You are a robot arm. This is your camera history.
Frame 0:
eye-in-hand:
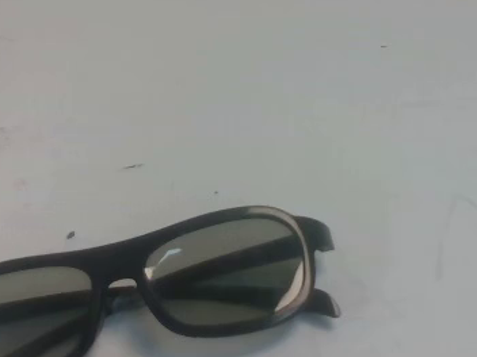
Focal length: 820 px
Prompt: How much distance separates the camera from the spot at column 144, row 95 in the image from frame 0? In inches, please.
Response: 17 in

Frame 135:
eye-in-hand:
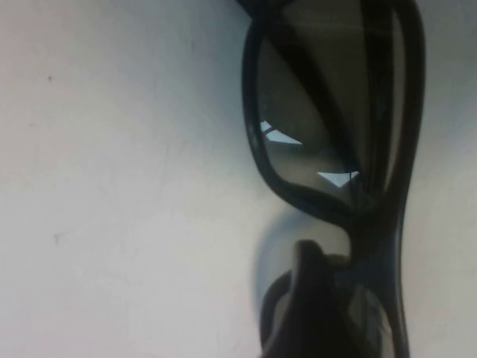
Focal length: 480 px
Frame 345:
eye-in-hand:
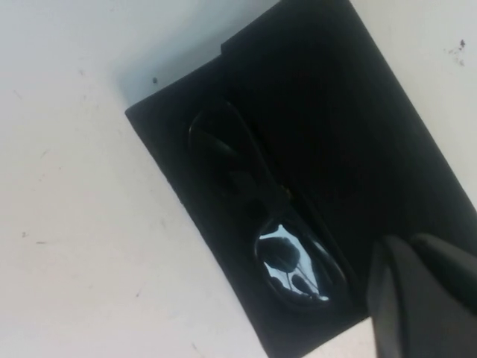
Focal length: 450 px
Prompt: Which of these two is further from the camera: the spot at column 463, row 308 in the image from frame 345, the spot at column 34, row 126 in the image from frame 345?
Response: the spot at column 34, row 126 in the image from frame 345

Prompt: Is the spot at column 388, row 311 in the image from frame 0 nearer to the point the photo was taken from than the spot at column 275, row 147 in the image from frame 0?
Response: yes

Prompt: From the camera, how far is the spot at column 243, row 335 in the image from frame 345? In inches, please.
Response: 11 in

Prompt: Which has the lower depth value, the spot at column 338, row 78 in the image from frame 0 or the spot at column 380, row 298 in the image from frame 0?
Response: the spot at column 380, row 298 in the image from frame 0

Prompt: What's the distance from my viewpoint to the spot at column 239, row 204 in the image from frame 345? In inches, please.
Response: 10 in

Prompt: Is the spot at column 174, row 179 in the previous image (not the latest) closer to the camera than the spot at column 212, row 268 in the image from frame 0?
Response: yes

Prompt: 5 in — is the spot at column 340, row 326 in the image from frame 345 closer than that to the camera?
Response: no

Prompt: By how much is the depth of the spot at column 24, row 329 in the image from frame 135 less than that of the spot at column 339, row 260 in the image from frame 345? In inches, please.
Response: 3 in

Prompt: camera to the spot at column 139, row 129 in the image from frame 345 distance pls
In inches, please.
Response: 10 in

